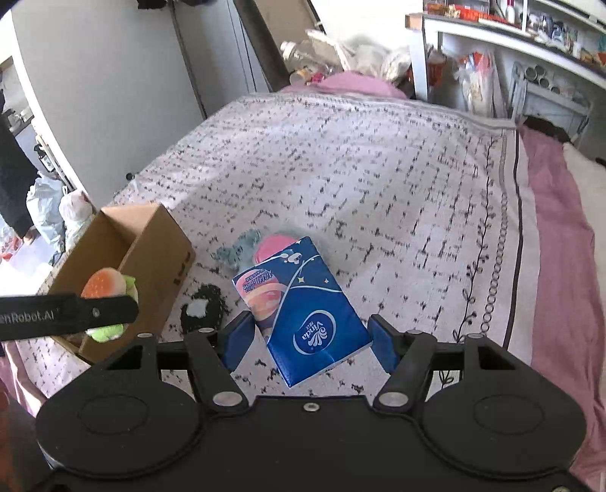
Toward which side of the image, left or right, must the box seen at x=139, y=241 move to be horizontally centred?
Options: left | right
right
Which way does the blue tissue pack seen at x=310, y=327 need to move relative to the camera to reach the box seen at x=139, y=241, farther or closer?
Options: closer | farther
farther
In the image, is the blue tissue pack seen at x=310, y=327 up or down from the box seen at x=139, y=241?
Options: up | down
down
Is the box seen at x=139, y=241 found to the left or right of the blue tissue pack seen at x=310, y=327 in this wrist-cam image?
Options: right | left
left
